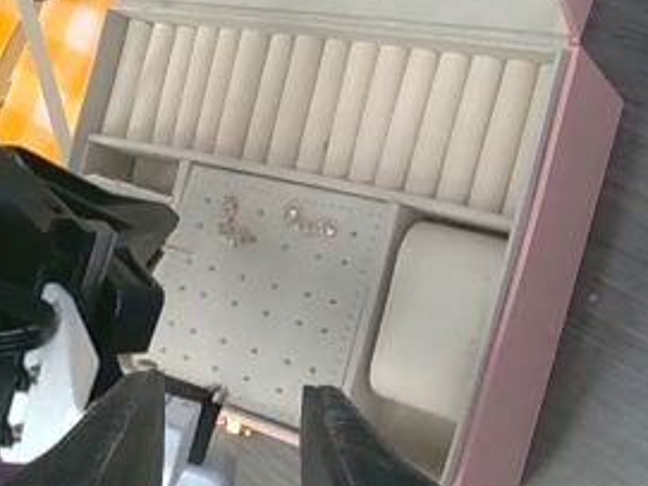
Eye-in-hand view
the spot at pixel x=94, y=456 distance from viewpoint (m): 0.103
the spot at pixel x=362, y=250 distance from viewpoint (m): 0.373
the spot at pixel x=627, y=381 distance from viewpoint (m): 0.390
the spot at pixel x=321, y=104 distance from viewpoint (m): 0.399
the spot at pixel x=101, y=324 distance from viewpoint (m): 0.256
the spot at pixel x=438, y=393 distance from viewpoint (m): 0.352
